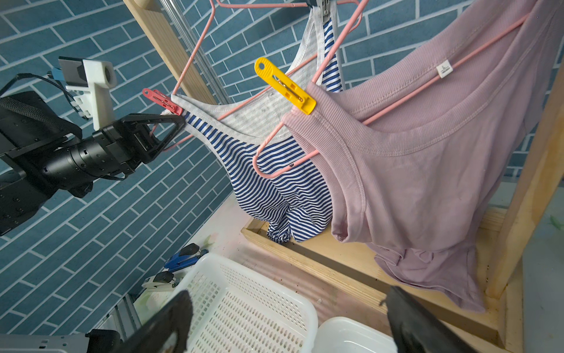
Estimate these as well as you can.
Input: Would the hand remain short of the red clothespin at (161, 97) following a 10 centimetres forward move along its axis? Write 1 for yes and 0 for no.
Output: 1
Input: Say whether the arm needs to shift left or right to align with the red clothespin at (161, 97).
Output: left
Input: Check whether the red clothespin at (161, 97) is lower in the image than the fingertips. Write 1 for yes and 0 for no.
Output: 0
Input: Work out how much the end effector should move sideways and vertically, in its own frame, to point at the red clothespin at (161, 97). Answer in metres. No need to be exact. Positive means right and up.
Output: (-0.19, 0.06)
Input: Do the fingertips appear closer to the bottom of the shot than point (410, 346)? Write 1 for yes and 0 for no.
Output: 0
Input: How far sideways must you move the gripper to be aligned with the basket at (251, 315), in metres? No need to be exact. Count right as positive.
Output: -0.08
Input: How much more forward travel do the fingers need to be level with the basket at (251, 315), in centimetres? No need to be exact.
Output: 22
